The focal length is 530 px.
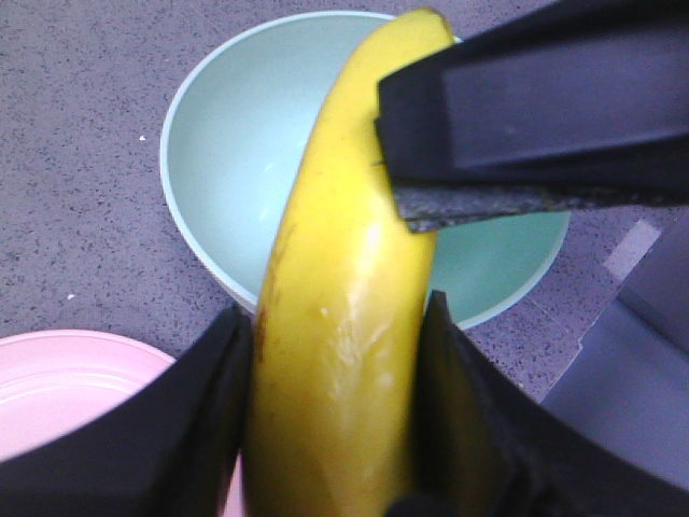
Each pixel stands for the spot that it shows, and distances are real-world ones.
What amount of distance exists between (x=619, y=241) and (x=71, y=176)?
0.367m

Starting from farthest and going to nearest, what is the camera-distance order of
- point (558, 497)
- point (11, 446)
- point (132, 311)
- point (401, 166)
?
point (132, 311)
point (11, 446)
point (401, 166)
point (558, 497)

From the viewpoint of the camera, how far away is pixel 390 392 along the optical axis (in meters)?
0.106

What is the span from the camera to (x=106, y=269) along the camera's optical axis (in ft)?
1.023

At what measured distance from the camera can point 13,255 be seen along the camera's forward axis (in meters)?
0.310

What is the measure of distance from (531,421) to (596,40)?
0.206 ft

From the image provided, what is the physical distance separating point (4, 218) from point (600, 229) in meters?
0.385

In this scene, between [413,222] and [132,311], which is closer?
[413,222]

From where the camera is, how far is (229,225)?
0.954 ft

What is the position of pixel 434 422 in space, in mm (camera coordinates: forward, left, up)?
(104, -17, -37)

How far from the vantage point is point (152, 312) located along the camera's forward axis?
30.1cm

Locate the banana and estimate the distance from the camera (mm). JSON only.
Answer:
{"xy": [345, 303], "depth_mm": 106}

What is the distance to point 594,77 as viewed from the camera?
89 mm

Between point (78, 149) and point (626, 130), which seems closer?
point (626, 130)

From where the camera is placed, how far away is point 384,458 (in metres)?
0.104

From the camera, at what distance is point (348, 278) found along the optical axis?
107 mm

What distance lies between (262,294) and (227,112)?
0.202 meters

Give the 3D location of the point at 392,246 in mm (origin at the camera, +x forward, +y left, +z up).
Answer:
(111, -10, -2)
